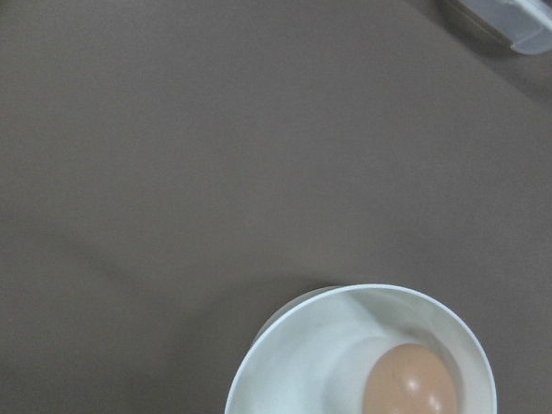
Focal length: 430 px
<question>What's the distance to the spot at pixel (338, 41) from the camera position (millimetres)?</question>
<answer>Maybe 221 mm.</answer>
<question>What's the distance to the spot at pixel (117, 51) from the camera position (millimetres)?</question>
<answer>Maybe 205 mm.</answer>
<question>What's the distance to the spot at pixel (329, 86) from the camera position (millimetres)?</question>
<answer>Maybe 221 mm.</answer>
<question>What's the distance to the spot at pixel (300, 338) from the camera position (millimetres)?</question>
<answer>Maybe 220 mm.</answer>
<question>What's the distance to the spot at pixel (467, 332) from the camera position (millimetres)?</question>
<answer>Maybe 186 mm.</answer>
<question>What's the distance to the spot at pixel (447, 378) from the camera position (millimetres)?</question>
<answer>Maybe 203 mm.</answer>
